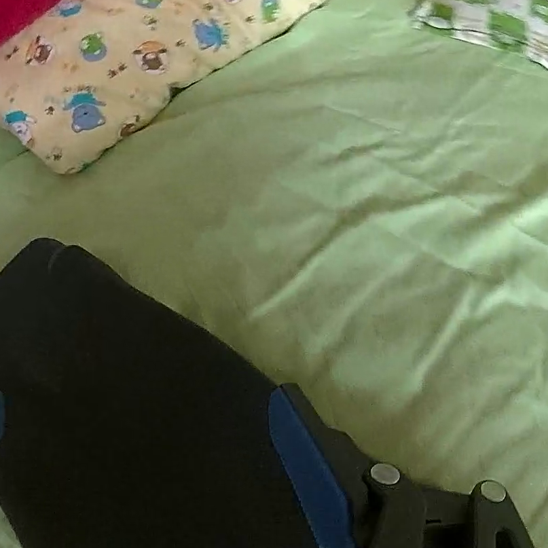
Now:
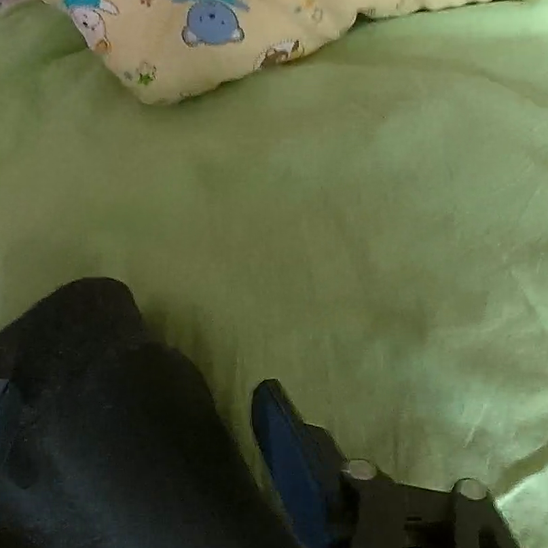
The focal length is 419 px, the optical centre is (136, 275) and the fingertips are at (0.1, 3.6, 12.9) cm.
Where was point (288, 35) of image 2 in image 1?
[130, 113]
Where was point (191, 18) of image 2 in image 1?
[75, 117]
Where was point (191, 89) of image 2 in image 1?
[84, 158]
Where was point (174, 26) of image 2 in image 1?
[66, 123]
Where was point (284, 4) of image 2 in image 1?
[123, 96]
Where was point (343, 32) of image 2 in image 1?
[166, 101]
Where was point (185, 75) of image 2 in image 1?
[79, 150]
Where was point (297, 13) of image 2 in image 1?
[132, 98]
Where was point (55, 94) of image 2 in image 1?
[3, 184]
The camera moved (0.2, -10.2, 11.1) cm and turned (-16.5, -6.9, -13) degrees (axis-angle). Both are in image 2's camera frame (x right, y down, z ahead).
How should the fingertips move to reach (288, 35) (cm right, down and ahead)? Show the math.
Match in image 1: (130, 113)
Lens distortion: too large to triangulate
Depth by eye ≈ 15.3 cm
Right of the camera ≈ 6.7 cm
Down from the camera ≈ -10.5 cm
From the fingertips = (right, down, depth) - fingertips = (6.7, -10.5, 15.3) - (0.1, 3.6, 12.9) = (6.6, -14.1, 2.4) cm
Between the fingers? no
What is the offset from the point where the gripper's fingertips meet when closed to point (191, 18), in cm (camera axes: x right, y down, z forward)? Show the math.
Match in image 1: (75, 117)
Lens distortion: too large to triangulate
Depth by eye ≈ 14.6 cm
Right of the camera ≈ 2.2 cm
Down from the camera ≈ -10.4 cm
From the fingertips = (right, down, depth) - fingertips = (2.2, -10.4, 14.6) - (0.1, 3.6, 12.9) = (2.1, -14.0, 1.7) cm
Between the fingers? no
